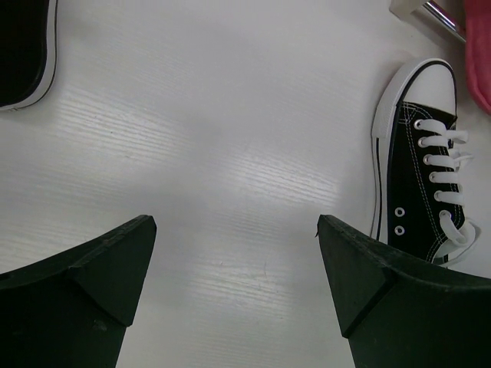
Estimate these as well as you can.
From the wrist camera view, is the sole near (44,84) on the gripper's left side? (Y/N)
Y
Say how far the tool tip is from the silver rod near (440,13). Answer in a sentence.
Distance from the claw tips to the silver rod near (440,13) is estimated at 311 millimeters.
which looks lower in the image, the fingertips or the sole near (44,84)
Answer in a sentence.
The fingertips are lower in the image.
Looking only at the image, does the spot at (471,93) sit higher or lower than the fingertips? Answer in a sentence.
In the image, the spot at (471,93) appears higher than the fingertips.
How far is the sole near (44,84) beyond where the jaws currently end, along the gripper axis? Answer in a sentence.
To be level with the sole near (44,84), the gripper must still advance 108 millimeters.
